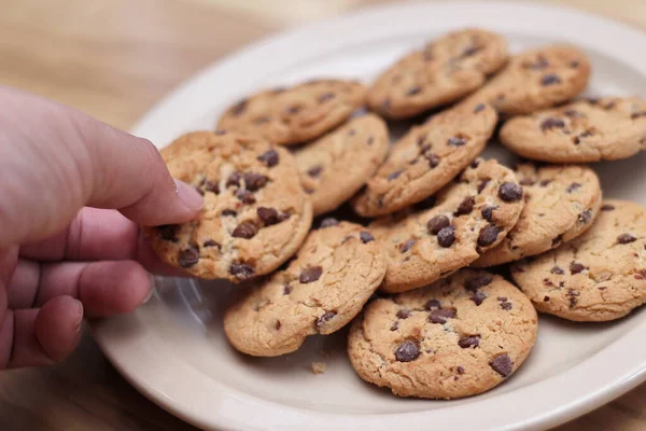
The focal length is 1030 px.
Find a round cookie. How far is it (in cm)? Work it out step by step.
Location: (445, 336)
Edge pixels: (350, 356), (535, 319)
Span in the image = √((535 − 350)² + (356 − 319)²) = 189 px
Real span ≈ 5.9 cm
Depth = focal length × real span ÷ span in the image = 1030 × 5.9 ÷ 189 = 32.2 cm
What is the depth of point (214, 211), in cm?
34.3
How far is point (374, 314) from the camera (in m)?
0.333
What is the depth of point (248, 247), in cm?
33.4
